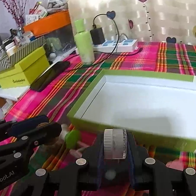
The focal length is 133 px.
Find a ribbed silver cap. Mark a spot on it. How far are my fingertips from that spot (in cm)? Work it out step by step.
Where the fingertips would meet: at (114, 139), depth ≈ 12.9 cm
Ribbed silver cap: at (115, 146), depth ≈ 10.2 cm
Ahead = object depth − fingertip depth = 10.2 − 12.9 = -2.7 cm
Right of the fingertips ≈ 0.1 cm
Down from the fingertips ≈ -0.1 cm
Straight-line distance = √(ahead² + right² + down²) = √((-2.7)² + 0.1² + (-0.1)²) = 2.7 cm
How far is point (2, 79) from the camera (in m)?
0.444
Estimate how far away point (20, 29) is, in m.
0.591
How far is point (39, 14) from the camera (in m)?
0.450
